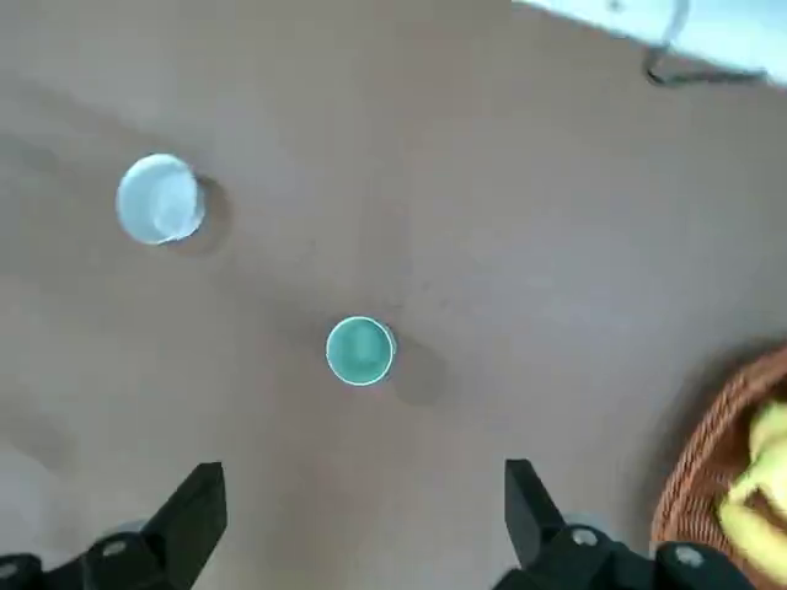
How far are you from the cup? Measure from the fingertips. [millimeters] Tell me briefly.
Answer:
It measures 445mm.
